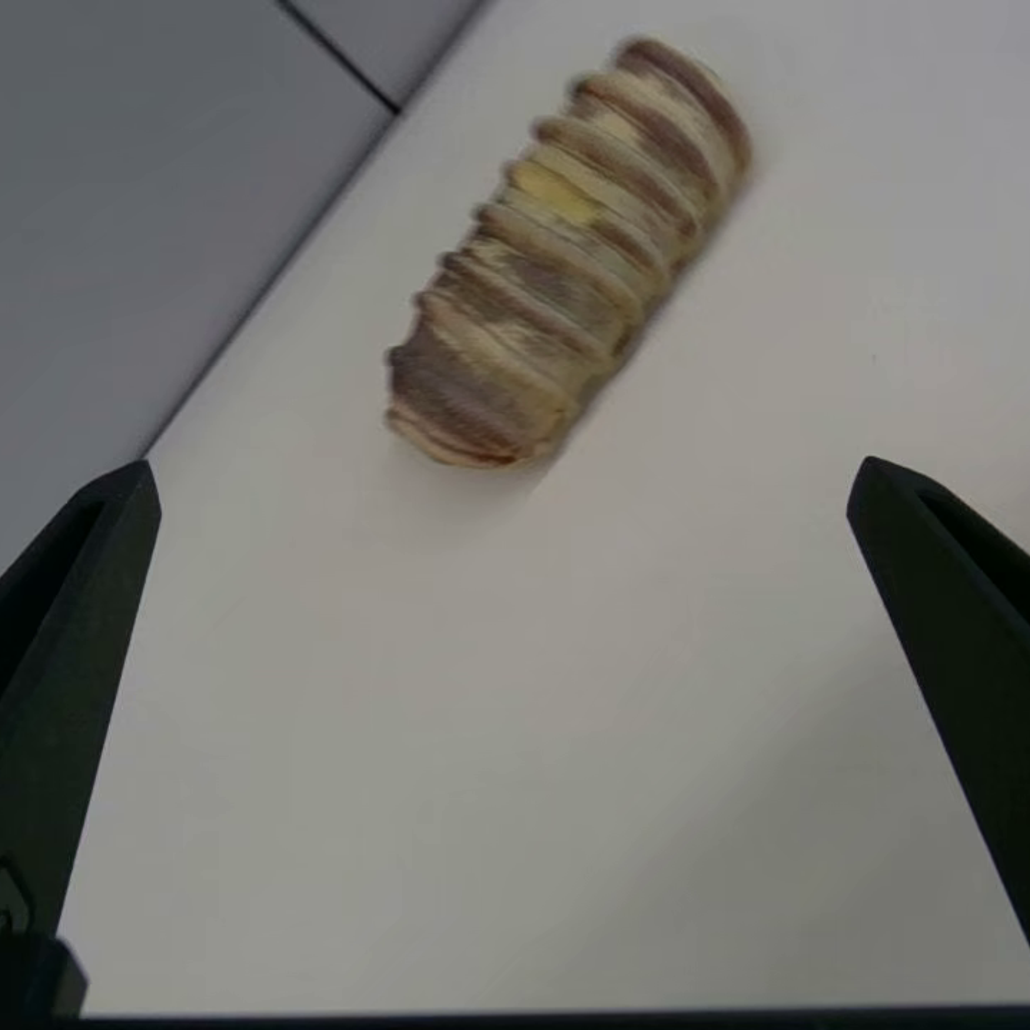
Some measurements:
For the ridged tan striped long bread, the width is 2.5 inches.
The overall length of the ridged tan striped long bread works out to 5.7 inches.
